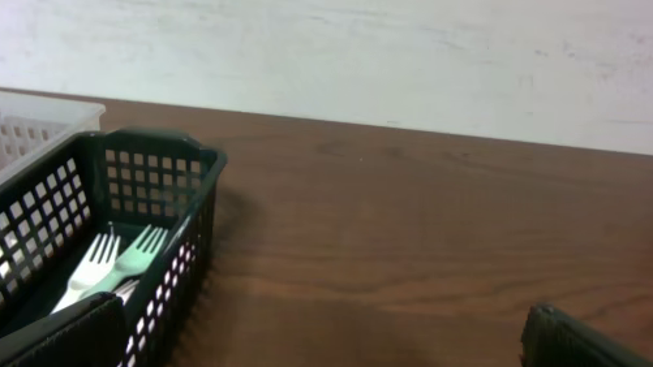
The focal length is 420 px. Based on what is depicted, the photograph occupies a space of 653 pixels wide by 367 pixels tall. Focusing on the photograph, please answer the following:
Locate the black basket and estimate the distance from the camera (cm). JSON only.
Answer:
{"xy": [155, 180], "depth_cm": 35.4}

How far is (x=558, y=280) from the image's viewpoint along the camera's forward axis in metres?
0.376

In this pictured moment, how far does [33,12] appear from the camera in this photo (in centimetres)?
54.6

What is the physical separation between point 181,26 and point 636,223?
1.952ft

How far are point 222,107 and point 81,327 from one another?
0.558 m

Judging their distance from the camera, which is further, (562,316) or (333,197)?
(333,197)

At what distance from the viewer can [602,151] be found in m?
0.627

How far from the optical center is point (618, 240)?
0.438 metres

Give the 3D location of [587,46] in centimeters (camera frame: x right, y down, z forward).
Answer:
(34.0, -18.0, 55.0)

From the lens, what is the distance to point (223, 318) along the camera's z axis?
30.6 cm

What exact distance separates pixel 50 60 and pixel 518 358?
2.180 ft

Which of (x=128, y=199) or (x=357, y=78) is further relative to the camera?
(x=357, y=78)

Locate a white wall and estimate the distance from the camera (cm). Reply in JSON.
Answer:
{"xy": [362, 24], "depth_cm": 54.3}

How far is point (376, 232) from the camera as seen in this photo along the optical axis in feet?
1.347

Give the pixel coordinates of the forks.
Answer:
[137, 262]

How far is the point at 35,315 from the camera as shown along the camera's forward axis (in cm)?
28.8

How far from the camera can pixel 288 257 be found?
0.368 meters

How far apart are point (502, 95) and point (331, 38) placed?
9.89 inches

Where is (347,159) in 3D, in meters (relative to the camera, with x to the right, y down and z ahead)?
(0.026, -0.030, 0.530)

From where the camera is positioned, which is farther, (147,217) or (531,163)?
(531,163)
